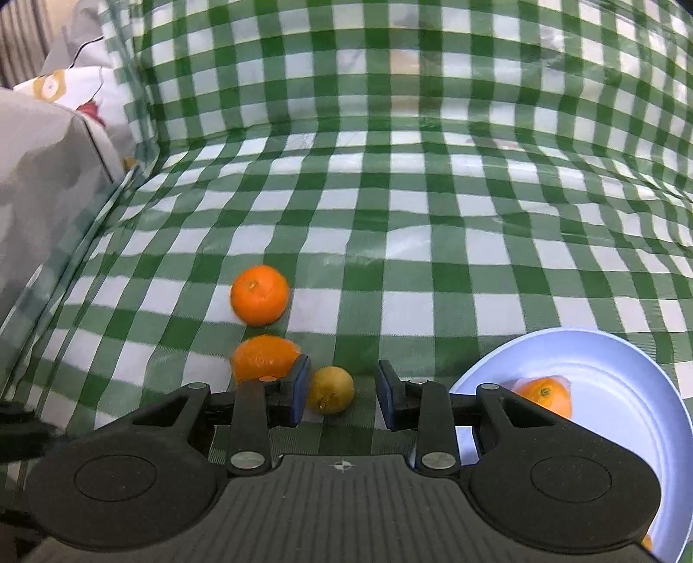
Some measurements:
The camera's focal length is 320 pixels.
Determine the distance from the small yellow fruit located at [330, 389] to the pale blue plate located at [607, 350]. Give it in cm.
17
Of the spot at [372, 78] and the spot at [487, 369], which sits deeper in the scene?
spot at [372, 78]
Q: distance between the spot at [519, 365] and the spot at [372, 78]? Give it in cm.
34
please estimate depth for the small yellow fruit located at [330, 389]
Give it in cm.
16
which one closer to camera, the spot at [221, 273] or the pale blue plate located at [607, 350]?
pale blue plate located at [607, 350]
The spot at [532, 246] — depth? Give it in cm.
23
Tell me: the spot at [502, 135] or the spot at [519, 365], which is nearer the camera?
spot at [519, 365]
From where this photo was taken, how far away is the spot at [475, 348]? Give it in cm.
18
